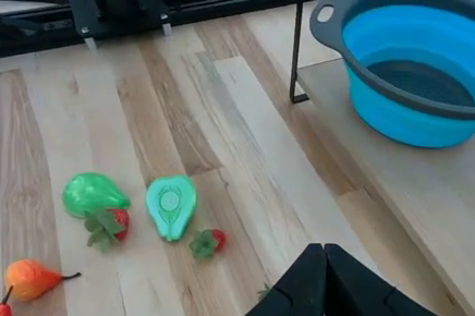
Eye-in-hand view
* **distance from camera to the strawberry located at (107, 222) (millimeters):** 313
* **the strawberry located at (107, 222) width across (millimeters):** 32
